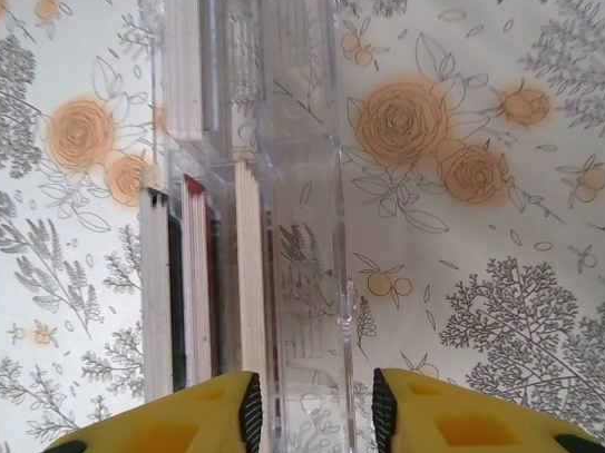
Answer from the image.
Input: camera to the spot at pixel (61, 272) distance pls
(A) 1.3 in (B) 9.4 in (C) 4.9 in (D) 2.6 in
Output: B
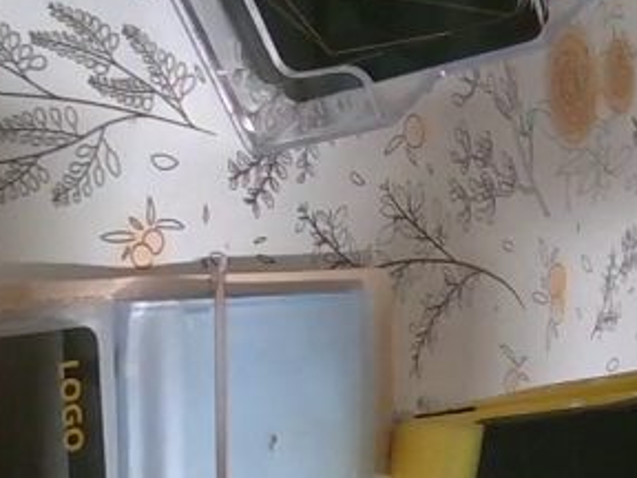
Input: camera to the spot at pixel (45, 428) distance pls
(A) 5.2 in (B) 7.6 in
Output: A
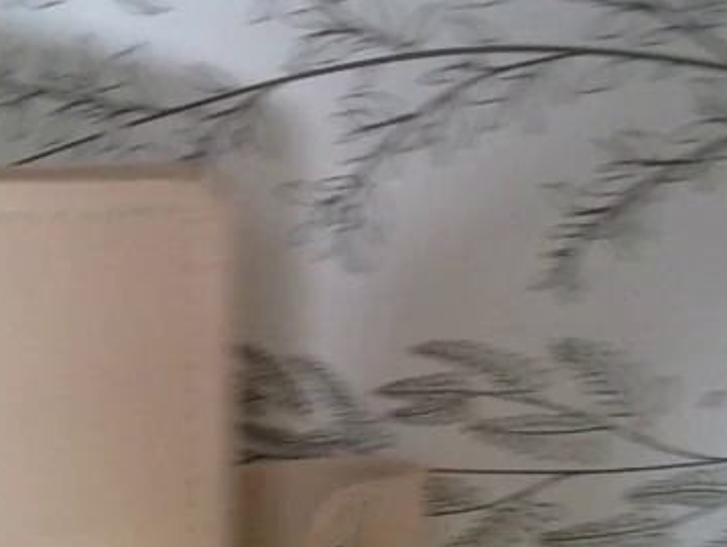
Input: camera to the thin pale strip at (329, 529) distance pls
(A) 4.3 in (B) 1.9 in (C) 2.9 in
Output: A
